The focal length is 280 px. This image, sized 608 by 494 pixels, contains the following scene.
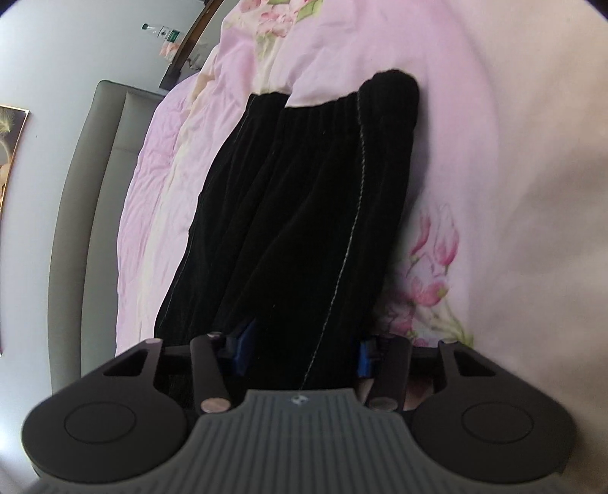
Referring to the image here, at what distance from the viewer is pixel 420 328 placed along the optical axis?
107mm

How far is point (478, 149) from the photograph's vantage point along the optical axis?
0.089 metres

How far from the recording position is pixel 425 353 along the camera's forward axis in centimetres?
8.3

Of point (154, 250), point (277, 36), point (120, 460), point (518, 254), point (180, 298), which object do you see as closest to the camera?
point (120, 460)

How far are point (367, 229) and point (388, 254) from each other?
14mm

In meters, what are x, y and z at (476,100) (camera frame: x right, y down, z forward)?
(0.074, -0.064, 0.089)

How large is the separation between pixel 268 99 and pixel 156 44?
5.105 ft

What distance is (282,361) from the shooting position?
0.443 feet

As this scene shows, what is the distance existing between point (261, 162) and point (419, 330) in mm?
189

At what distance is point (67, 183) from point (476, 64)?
1.593 meters

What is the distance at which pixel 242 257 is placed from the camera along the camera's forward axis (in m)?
0.196

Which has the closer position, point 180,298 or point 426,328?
point 426,328

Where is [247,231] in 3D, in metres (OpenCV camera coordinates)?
(-0.039, -0.016, 0.207)

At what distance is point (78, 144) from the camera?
1022mm

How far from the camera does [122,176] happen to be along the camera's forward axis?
3.640ft

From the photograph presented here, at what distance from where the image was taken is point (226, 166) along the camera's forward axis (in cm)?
30.8

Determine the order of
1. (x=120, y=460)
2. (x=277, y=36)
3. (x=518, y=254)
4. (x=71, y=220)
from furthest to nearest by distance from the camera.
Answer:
(x=71, y=220) → (x=277, y=36) → (x=518, y=254) → (x=120, y=460)

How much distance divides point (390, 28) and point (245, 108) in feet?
0.766

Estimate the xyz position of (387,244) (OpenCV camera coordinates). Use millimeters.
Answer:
(36, -4, 115)

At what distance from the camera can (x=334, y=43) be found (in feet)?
0.595

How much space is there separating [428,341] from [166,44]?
1475 millimetres

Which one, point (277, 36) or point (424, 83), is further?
point (277, 36)

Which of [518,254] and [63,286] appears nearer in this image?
[518,254]
